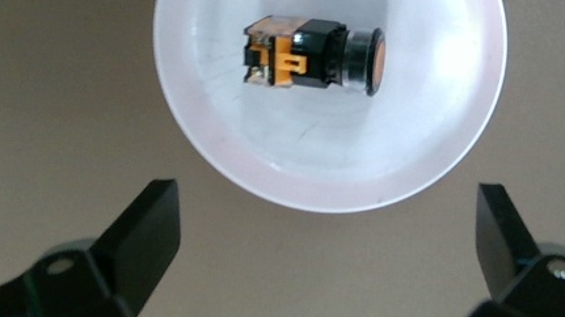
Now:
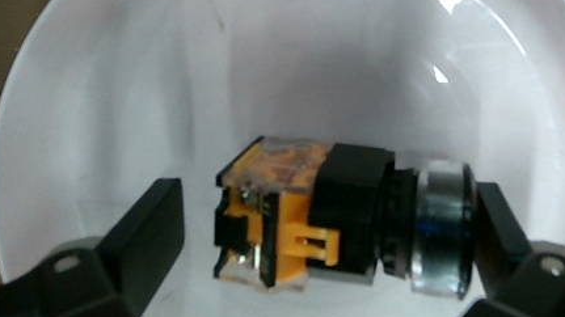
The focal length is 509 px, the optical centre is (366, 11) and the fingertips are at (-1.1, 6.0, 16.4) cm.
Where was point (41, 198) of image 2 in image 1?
[178, 32]
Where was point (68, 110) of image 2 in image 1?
out of view
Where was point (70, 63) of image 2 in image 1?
out of view
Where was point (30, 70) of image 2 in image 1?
out of view
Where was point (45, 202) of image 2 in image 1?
[180, 35]
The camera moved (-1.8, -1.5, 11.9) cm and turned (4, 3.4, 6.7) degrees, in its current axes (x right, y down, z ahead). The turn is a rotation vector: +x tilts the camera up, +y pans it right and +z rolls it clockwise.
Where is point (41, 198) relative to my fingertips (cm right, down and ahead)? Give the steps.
In image 1: (178, 32)
Lens distortion: small
With the camera's turn undone = (178, 32) rotated by (-4, -3.4, -6.7) degrees = (147, 93)
Disparity in x = 147 - 41 = 106 px
Pixels from centre = 147 - 366 = -219 px
Depth = (focal length * move right - pixels from centre * move ahead) / disparity = (509 * (-1.8) - (-219) * 11.9) / 106 = (-916.2 - (-2606.1)) / 106 = 1689.9 / 106 = 15.9 cm
Right of the camera ~ -10.3 cm
Down from the camera ~ 5.9 cm
Offset = (right, down, depth) - fingertips = (-10.3, 5.9, 15.9) - (-1.1, 6.0, 16.4) = (-9.2, -0.1, -0.5) cm
Between the fingers? no
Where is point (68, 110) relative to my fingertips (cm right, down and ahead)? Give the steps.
In image 1: out of view, so can't triangulate
Depth ~ 15.8 cm
Right of the camera = (x - centre x) * depth / focal length = (68 - 366) * 15.8 / 509 = -9.3 cm
Down from the camera = (y - centre y) * depth / focal length = (110 - 11) * 15.8 / 509 = 3.1 cm
Offset = (right, down, depth) - fingertips = (-9.3, 3.1, 15.8) - (-1.1, 6.0, 16.4) = (-8.2, -2.9, -0.6) cm
Between the fingers? no
